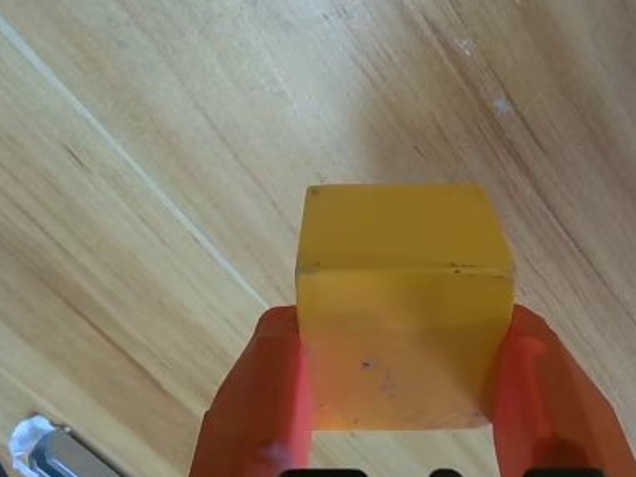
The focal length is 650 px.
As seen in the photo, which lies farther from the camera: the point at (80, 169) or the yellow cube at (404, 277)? the point at (80, 169)
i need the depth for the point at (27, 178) ~22 cm
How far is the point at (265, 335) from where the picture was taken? ~13 cm
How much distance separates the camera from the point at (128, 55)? ~19 cm
